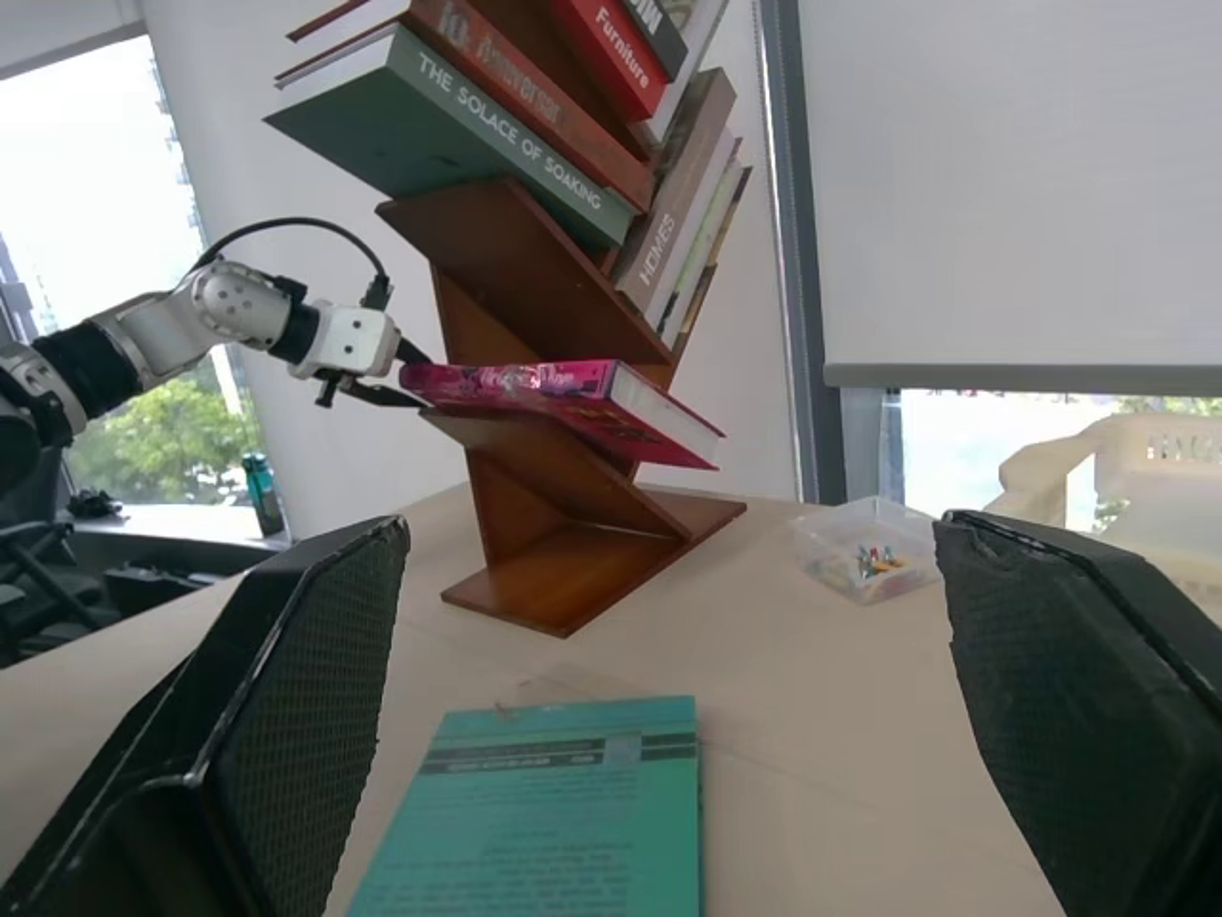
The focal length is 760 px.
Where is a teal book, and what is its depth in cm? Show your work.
Pixel: (541, 810)
Edges: (401, 807), (699, 807)
Span in pixels = 699 - 401 = 298 px
True span: about 16.0 cm
Distance from the camera = focal length * true span / span in pixels = 760 * 16.0 / 298 = 40.8 cm
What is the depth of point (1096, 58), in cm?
69.6
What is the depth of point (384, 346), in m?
0.558
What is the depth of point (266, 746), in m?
0.064
